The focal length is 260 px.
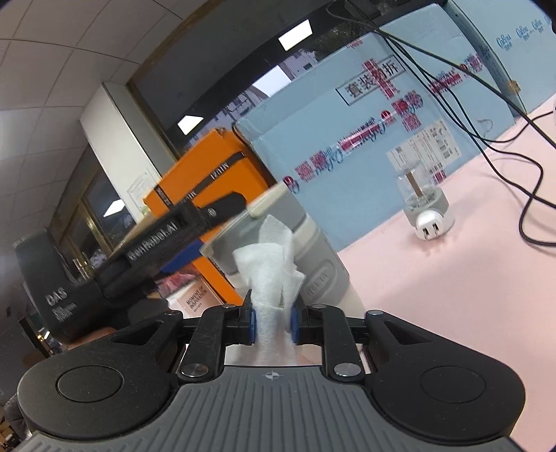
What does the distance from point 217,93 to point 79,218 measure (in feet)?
9.068

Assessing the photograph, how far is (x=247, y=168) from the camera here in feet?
1.396

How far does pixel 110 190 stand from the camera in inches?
113.70

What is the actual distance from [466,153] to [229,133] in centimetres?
43.2

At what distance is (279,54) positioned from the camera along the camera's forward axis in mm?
3131

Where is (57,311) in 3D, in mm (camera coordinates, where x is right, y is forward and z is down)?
(-147, 128, 55)

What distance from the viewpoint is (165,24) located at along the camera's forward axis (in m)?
1.693

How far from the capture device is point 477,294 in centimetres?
15.5

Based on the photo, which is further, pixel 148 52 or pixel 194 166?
pixel 148 52

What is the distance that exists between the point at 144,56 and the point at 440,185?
2773 mm

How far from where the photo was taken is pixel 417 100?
1.157 feet

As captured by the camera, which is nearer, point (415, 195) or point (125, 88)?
point (415, 195)

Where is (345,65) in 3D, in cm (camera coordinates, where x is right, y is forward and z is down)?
(12.8, 36.3, -28.4)

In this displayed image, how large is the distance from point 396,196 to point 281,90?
270 mm

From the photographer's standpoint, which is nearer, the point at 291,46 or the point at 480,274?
the point at 480,274

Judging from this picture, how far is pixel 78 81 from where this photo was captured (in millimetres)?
1541

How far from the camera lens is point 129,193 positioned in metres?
2.086

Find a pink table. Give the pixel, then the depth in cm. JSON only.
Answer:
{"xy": [469, 278], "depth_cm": 17.6}
